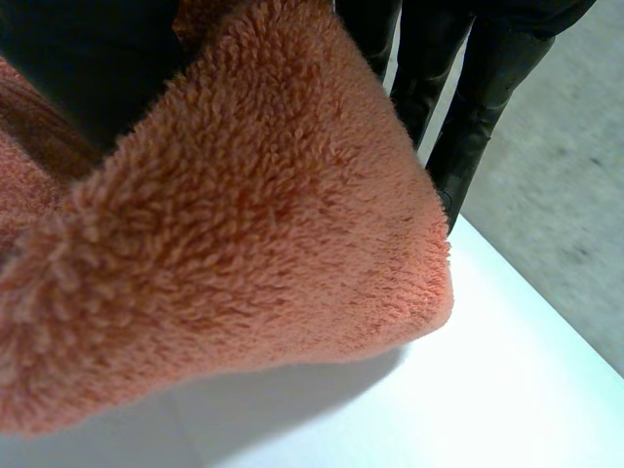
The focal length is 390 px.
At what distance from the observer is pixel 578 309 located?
1.654ft

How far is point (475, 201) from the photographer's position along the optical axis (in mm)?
580

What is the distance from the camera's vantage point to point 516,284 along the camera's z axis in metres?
0.481

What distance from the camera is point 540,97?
52.3 centimetres

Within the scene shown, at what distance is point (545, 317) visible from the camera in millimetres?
456

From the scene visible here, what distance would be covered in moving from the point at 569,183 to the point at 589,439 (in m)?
0.345

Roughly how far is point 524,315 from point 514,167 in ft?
0.789

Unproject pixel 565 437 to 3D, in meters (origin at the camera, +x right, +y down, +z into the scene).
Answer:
(0.172, 0.138, 0.254)

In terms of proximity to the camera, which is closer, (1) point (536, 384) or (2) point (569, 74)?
(1) point (536, 384)

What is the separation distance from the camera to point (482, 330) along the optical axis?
0.301 m

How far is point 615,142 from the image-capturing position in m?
0.476

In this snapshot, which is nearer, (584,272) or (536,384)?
(536,384)

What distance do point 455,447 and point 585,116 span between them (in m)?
0.495

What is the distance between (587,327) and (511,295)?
0.165 m

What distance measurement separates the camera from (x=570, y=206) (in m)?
0.506

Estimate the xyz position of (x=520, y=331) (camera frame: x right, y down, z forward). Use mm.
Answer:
(197, 94, 355)

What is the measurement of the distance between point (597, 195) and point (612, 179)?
2.4 cm

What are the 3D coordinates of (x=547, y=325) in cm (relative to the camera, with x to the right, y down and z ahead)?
(27.4, 10.8, 43.6)

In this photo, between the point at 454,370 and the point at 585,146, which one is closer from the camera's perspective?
the point at 454,370

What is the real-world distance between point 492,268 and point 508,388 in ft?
0.769

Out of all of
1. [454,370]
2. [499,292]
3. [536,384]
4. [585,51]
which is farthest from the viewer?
[585,51]

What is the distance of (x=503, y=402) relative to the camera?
0.239 meters

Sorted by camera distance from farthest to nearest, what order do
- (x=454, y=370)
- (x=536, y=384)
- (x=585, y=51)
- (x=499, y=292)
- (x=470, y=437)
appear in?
(x=585, y=51) → (x=499, y=292) → (x=536, y=384) → (x=454, y=370) → (x=470, y=437)
